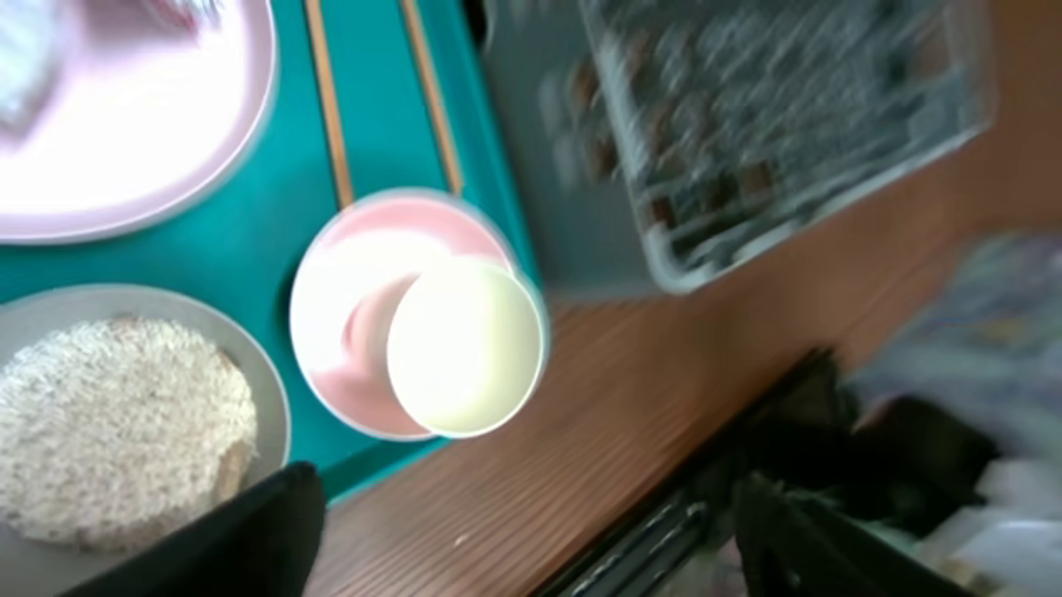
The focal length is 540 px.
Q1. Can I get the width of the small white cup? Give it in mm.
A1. 85 mm

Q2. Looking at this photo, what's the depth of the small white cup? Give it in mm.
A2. 312 mm

